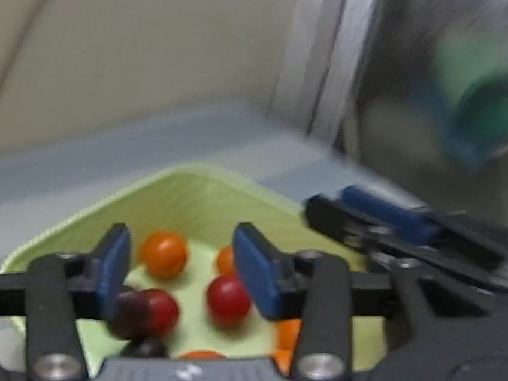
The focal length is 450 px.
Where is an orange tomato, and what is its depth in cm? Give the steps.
Position in the image: (163, 255)
Opposite edges: (163, 230), (163, 279)
Size in pixels = 279 − 230 = 49 px
Physical size ≈ 3.1 cm
Depth = focal length × physical size ÷ size in pixels = 450 × 3.1 ÷ 49 = 28.5 cm
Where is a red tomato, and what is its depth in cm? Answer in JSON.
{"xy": [229, 304], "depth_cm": 23.6}
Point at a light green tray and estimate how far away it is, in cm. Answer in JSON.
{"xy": [196, 200], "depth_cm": 30.3}
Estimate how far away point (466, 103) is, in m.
0.455
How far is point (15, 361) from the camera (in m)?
0.204
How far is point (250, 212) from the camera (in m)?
0.290
